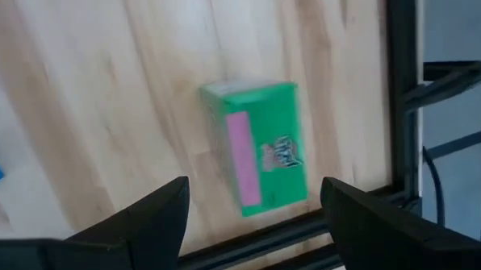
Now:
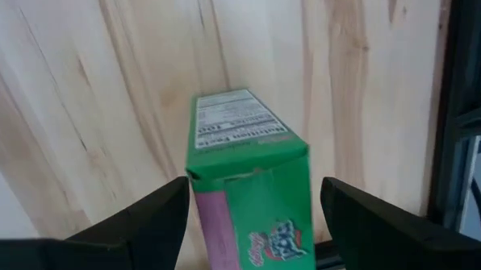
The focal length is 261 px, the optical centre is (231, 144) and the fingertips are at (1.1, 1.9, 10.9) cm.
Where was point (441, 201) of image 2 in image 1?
[401, 167]
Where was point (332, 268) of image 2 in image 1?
[320, 232]
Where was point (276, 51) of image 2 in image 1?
[261, 49]
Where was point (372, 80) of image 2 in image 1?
[336, 66]
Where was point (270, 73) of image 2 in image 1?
[258, 65]
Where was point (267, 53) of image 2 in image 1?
[255, 50]
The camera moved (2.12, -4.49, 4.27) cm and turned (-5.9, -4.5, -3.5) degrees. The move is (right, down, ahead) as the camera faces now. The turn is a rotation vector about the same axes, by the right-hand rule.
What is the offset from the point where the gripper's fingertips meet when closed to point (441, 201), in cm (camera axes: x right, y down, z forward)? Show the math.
Match in image 1: (401, 167)
Lens distortion: small
Without the rotation = (401, 167) rotated by (5.9, 4.5, 3.5) degrees = (430, 152)
Disparity in y = 152 - 201 = -49 px
Pixels from centre = 152 - 144 = 8 px
Depth = (focal length * move down - pixels from centre * move ahead) / disparity = (261 * (-4.49) - 8 * 4.27) / (-49) = (-1171.89 - 34.16) / (-49) = -1206.05 / (-49) = 24.6 cm
Right of the camera: about 20.1 cm
Down from the camera: about 5.4 cm
Offset = (right, down, depth) - fingertips = (20.1, 5.4, 24.6) - (1.1, 1.9, 10.9) = (19.0, 3.5, 13.7) cm
Would closing now pinch that exact spot? no
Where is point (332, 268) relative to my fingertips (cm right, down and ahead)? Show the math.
Match in image 1: (320, 232)
Lens distortion: small
Without the rotation = (320, 232) rotated by (5.9, 4.5, 3.5) degrees = (336, 211)
Disparity in y = 211 - 268 = -57 px
Pixels from centre = 211 - 144 = 67 px
Depth = (focal length * move down - pixels from centre * move ahead) / disparity = (261 * (-4.49) - 67 * 4.27) / (-57) = (-1171.89 - 286.09) / (-57) = -1457.98 / (-57) = 25.6 cm
Right of the camera: about 10.0 cm
Down from the camera: about 12.3 cm
Offset = (right, down, depth) - fingertips = (10.0, 12.3, 25.6) - (1.1, 1.9, 10.9) = (8.9, 10.4, 14.7) cm
Would closing now pinch that exact spot? no
